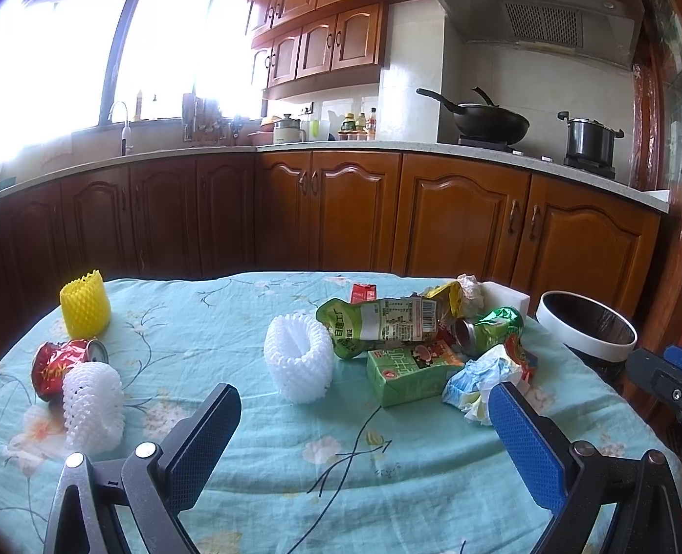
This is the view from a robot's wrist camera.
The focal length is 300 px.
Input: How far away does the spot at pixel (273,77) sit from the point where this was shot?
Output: 5.7 ft
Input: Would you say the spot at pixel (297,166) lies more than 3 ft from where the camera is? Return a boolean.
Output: True
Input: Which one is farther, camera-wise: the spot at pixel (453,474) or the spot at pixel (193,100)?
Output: The spot at pixel (193,100)
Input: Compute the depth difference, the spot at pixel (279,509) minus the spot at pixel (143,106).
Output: -4.0 ft
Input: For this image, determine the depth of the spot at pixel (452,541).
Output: 0.5 ft
